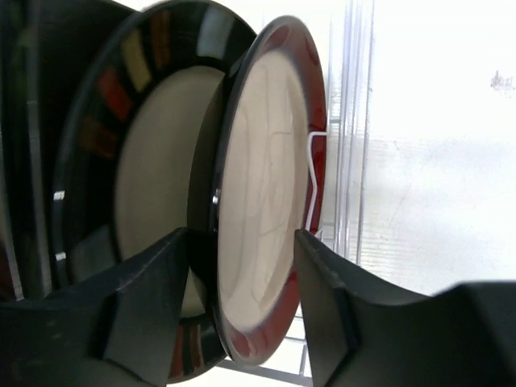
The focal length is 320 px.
end effector lateral offset to the red-rimmed plate at <262, 187> (cm): right: 1
